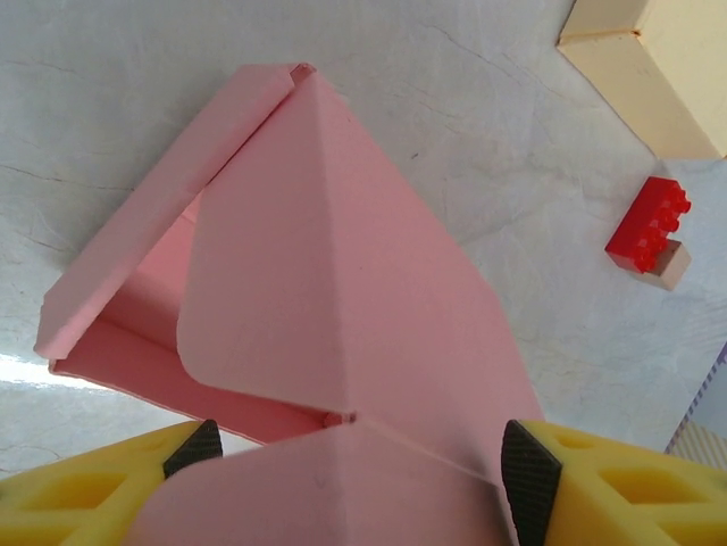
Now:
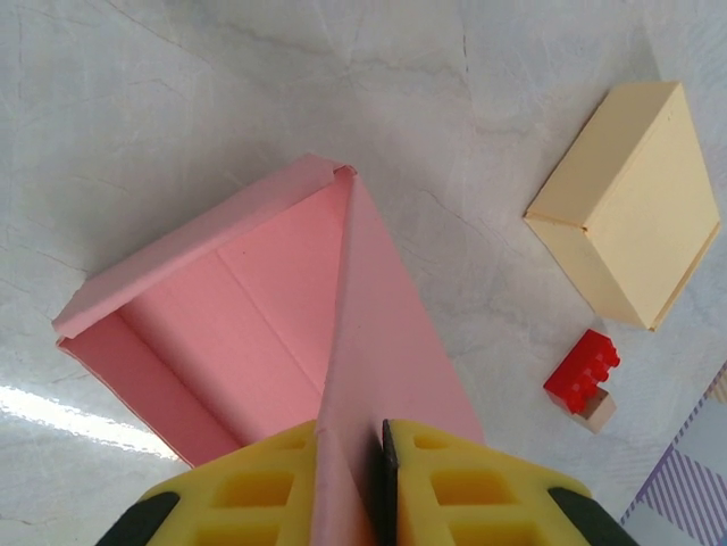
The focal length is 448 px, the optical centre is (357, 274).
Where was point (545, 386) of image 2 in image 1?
[607, 248]
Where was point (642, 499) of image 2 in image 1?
[724, 361]
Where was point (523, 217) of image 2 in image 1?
[556, 46]
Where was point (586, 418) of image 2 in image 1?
[658, 274]
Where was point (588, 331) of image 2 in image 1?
[650, 179]
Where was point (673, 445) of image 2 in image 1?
out of view
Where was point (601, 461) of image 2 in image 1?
[677, 325]
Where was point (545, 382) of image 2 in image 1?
[607, 244]
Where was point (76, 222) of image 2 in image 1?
[30, 120]
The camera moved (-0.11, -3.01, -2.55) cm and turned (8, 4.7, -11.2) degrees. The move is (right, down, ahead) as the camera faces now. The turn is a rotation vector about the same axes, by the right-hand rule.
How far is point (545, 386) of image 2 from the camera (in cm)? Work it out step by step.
In image 1: (607, 248)
Lens distortion: small
With the camera's turn undone = (607, 248) rotated by (-8, -4.7, 11.2) degrees = (557, 354)
Disparity in y = 354 − 386 = -32 px
Pixels from centre = 354 − 274 = 80 px
Depth = (focal length × move down − pixels from centre × move ahead) / disparity = (448 × (-3.01) − 80 × (-2.55)) / (-32) = (-1348.48 − (-204)) / (-32) = -1144.48 / (-32) = 35.8 cm
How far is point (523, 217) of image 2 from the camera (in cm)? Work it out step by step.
In image 1: (556, 46)
Lens distortion: small
With the camera's turn undone = (556, 46) rotated by (-8, -4.7, 11.2) degrees = (536, 161)
Disparity in y = 161 − 217 = -56 px
Pixels from centre = 161 − 274 = -113 px
Depth = (focal length × move down − pixels from centre × move ahead) / disparity = (448 × (-3.01) − (-113) × (-2.55)) / (-56) = (-1348.48 − 288.15) / (-56) = -1636.63 / (-56) = 29.2 cm
